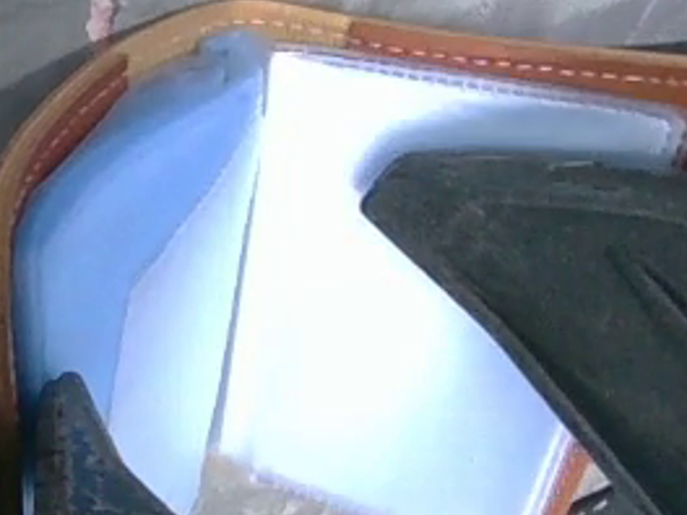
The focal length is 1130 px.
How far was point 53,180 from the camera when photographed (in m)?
0.150

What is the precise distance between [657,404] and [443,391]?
0.119ft

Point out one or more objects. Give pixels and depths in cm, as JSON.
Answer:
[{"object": "paler sheet", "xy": [389, 326], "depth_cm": 19.6}]

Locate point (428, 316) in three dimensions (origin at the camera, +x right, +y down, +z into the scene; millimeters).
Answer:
(13, 10, 195)

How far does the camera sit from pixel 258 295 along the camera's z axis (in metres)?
0.195

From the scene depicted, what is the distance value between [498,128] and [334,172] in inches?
1.00

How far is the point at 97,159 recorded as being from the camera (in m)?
0.149

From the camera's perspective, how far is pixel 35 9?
15.0 centimetres

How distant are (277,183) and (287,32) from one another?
2.4 cm

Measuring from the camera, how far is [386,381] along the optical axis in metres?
0.200

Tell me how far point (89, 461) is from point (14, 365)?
4.0 cm

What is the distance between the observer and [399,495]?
0.207 meters

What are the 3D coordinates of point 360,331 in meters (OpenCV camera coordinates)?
(0.002, 0.013, 0.197)

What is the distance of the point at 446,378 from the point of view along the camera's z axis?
0.198 m

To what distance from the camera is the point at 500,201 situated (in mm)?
168
